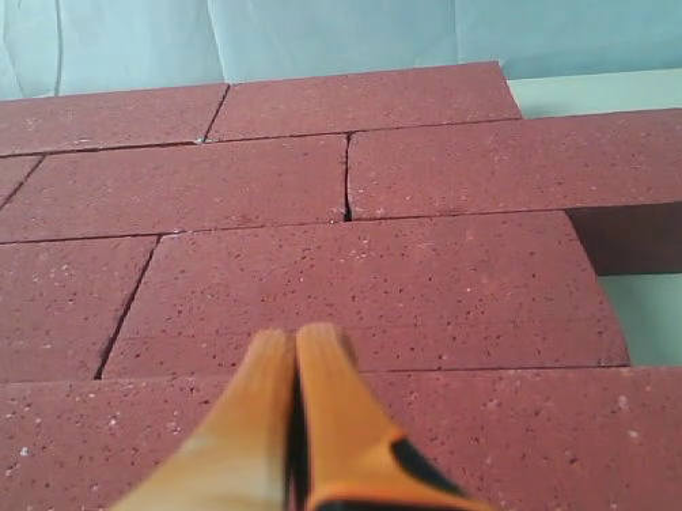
- Estimate how far from the lens pixel [116, 347] is. Report lengths in inches. A rough figure will do. Format: JSON
- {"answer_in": 13}
- Pixel [416, 451] is less than 6.7 inches from camera, true? Format: JSON
- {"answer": true}
- Pixel [116, 347] and pixel [368, 106]: distance? Report lengths in inches. A rough figure will do. Format: JSON
- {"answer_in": 11}
- If you measured from the camera, would pixel [420, 142] or pixel [461, 438] be closer? Format: JSON
- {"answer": "pixel [461, 438]"}
- checking depth order, pixel [368, 106] or pixel [351, 453] nearer the camera? Format: JSON
- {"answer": "pixel [351, 453]"}
